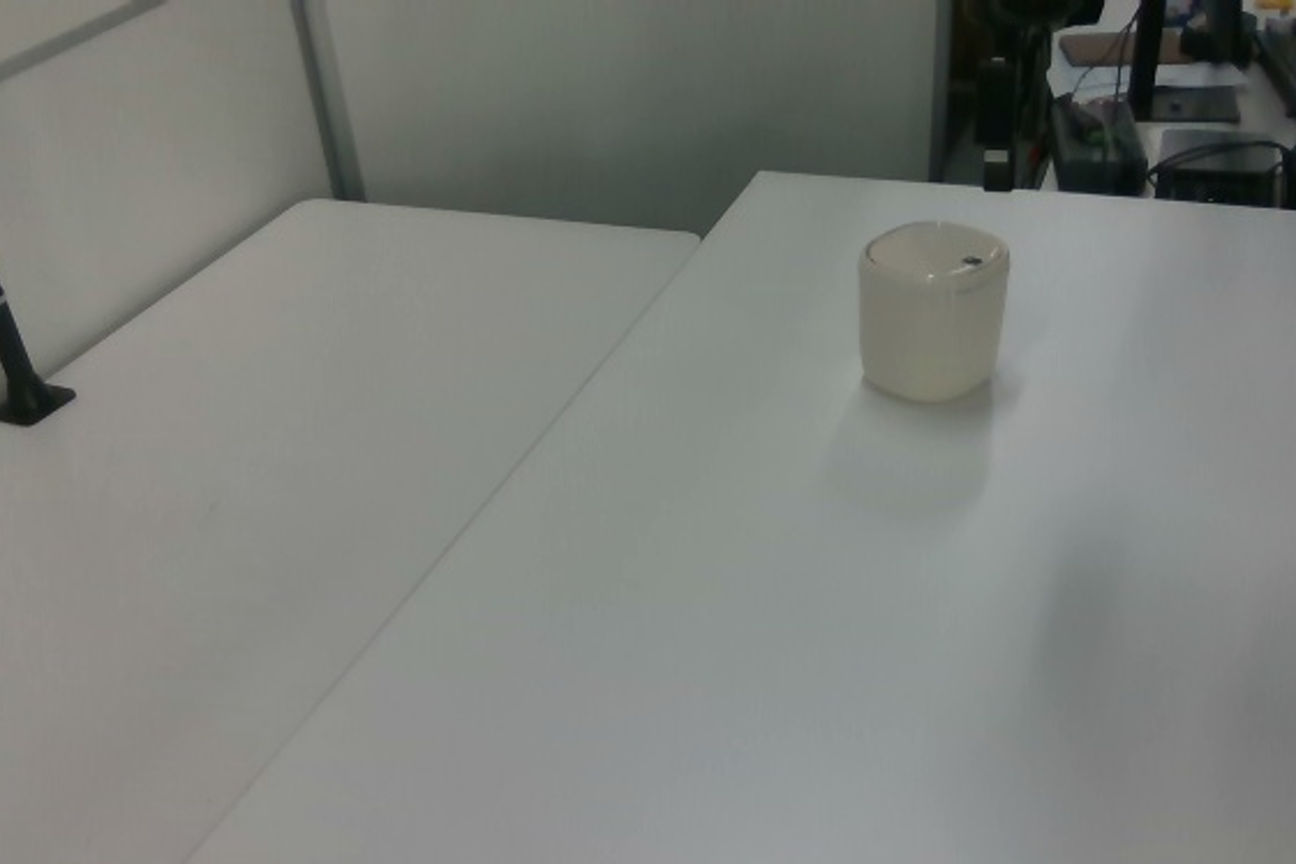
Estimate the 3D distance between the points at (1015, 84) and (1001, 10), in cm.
5.2
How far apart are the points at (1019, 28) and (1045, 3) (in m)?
0.02
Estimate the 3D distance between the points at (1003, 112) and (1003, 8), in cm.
6.8
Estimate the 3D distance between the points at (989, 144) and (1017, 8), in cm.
9.0
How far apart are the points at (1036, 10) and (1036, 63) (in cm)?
4.3
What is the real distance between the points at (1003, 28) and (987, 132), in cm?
6.9
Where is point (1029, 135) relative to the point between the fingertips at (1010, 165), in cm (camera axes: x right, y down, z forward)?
2.0, -3.0, 2.4
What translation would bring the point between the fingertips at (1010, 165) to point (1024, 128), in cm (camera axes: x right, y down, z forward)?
1.6, -3.5, 2.2
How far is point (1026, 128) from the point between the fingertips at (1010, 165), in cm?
4.4
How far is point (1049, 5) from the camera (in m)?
0.95
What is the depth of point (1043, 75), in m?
1.04
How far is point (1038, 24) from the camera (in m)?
0.96
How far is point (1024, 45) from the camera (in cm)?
97.1
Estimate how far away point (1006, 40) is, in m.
0.97
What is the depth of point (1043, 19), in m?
0.96
